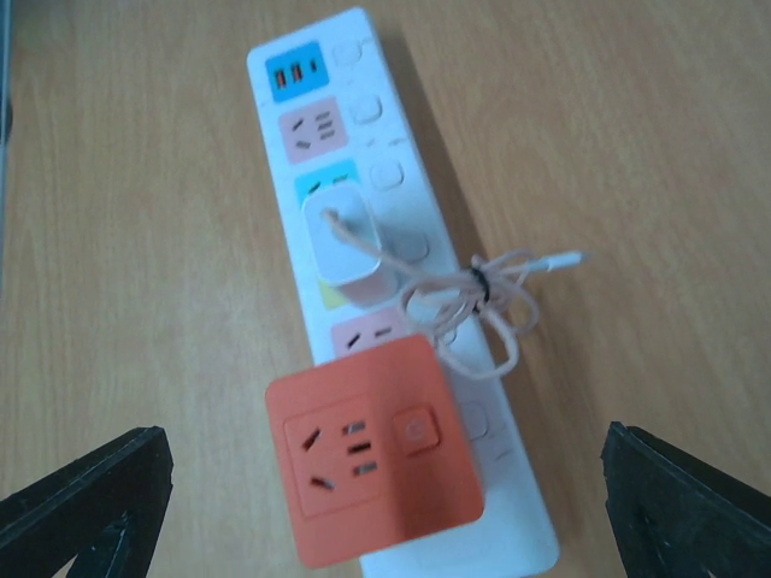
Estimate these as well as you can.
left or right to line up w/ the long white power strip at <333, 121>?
left
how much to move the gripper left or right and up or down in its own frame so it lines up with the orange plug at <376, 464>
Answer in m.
left 0.003 m, down 0.040 m
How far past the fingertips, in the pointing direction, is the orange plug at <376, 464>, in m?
0.035 m
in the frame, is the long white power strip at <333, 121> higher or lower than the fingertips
higher
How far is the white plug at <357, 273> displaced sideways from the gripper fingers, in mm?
left 11 mm
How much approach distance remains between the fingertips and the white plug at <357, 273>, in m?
0.095 m
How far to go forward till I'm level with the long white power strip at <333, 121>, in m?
0.197 m
